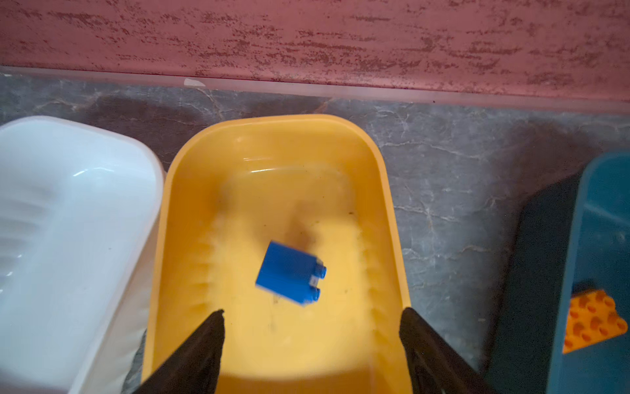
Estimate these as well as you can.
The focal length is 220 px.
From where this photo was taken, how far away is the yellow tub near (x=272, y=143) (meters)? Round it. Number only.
0.20

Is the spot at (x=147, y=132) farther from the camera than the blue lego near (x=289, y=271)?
Yep.

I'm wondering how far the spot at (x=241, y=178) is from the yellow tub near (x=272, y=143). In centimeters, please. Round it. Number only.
5

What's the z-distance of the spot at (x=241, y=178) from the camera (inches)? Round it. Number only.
9

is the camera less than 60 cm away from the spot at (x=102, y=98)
Yep.

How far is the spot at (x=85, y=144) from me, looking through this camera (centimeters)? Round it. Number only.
19

